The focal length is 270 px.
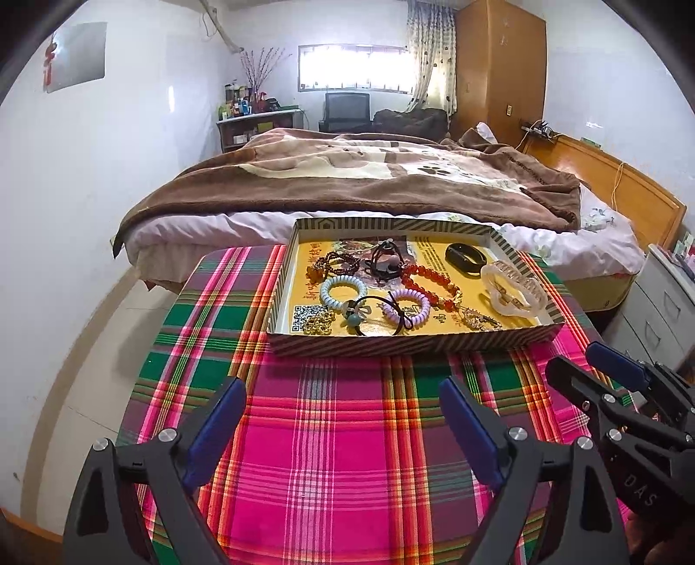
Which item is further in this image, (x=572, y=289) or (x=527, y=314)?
(x=572, y=289)

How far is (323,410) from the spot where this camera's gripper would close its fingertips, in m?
0.10

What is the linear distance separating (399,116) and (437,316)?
7.755ft

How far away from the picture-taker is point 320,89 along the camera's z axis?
6.625 ft

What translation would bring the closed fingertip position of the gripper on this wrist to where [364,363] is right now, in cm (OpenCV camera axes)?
(1.9, 2.0, 11.4)

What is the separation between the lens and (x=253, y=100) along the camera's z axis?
75.92 inches

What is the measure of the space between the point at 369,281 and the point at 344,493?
23.7 cm

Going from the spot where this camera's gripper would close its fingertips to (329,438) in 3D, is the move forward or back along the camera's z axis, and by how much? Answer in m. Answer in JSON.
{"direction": "forward", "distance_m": 0.060}

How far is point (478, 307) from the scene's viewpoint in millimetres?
295

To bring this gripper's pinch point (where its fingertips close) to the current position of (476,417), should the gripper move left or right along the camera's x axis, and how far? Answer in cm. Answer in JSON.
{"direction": "right", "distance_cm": 4.5}

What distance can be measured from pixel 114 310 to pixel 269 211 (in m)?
1.10

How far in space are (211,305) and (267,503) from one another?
23.5 cm

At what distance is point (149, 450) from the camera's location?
53mm

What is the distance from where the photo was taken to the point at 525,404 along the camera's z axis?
0.657ft

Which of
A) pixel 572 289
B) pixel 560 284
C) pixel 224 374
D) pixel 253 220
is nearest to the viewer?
pixel 224 374

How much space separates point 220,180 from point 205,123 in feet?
5.52

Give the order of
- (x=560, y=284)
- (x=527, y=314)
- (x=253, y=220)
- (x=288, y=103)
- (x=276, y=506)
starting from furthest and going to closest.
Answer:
1. (x=288, y=103)
2. (x=253, y=220)
3. (x=560, y=284)
4. (x=527, y=314)
5. (x=276, y=506)

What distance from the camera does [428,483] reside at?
16.0 cm

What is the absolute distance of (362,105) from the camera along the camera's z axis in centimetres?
203.7

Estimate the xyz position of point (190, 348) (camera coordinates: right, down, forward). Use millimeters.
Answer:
(-164, 47, 250)

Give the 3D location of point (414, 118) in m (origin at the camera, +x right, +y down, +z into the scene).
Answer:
(0.643, -1.685, 1.938)

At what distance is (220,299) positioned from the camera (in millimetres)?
308

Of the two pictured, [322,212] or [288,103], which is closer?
[322,212]

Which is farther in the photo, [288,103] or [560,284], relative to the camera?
[288,103]

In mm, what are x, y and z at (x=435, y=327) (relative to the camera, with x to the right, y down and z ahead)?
(98, 24, 273)

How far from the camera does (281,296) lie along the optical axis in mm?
280

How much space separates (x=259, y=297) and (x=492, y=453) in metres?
0.29
